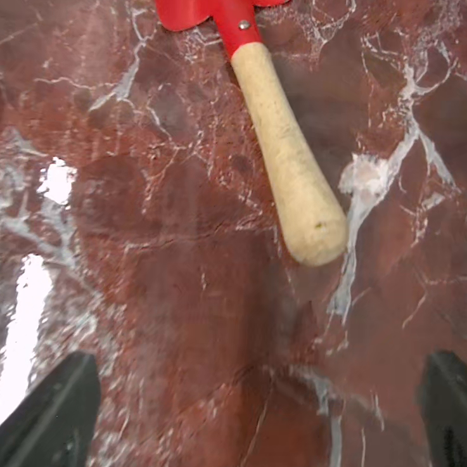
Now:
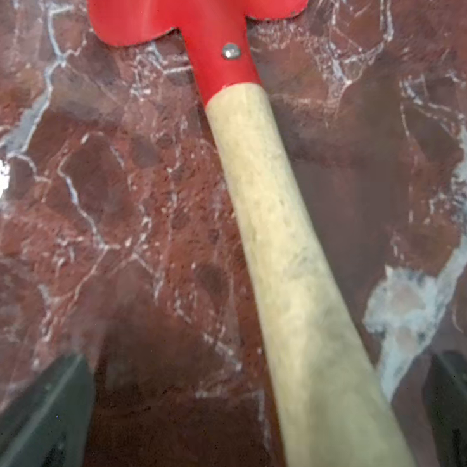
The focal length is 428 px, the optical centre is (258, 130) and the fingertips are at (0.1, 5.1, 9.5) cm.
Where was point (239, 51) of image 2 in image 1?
[249, 24]
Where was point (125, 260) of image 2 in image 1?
[189, 155]
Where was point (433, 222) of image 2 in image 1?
[385, 126]
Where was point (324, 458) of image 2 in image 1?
[294, 210]
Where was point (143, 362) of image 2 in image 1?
[204, 210]
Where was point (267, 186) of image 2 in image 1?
[266, 95]
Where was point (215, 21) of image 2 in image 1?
[234, 8]
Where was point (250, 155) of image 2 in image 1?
[257, 81]
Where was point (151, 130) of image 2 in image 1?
[199, 79]
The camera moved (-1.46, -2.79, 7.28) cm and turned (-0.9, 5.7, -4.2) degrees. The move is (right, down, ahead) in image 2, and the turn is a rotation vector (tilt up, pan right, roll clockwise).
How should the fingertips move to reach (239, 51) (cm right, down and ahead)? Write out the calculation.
Match in image 1: (249, 24)
Lens distortion: small, but non-square pixels can throw off triangulation
Estimated depth ≈ 11.8 cm
Right of the camera ≈ -0.5 cm
Down from the camera ≈ -2.0 cm
Offset = (right, down, depth) - fingertips = (-0.5, -2.0, 11.8) - (0.1, 5.1, 9.5) = (-0.6, -7.1, 2.3) cm
Between the fingers? no
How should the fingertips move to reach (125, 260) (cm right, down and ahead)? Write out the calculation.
Match in image 1: (189, 155)
Lens distortion: small
Corrected for the turn = (189, 155) rotated by (0.9, -5.7, 4.2) degrees = (143, 142)
Disparity in y = 142 - 260 = -118 px
Pixels from centre = 142 - 130 = 12 px
Depth = (focal length · move down - pixels from centre · move ahead) / disparity = (428 · (-2.79) - 12 · 7.28) / (-118) = (-1194.12 - 87.36) / (-118) = -1281.48 / (-118) = 10.9 cm
Right of the camera ≈ -3.4 cm
Down from the camera ≈ 3.1 cm
Offset = (right, down, depth) - fingertips = (-3.4, 3.1, 10.9) - (0.1, 5.1, 9.5) = (-3.5, -2.0, 1.4) cm
Between the fingers? no
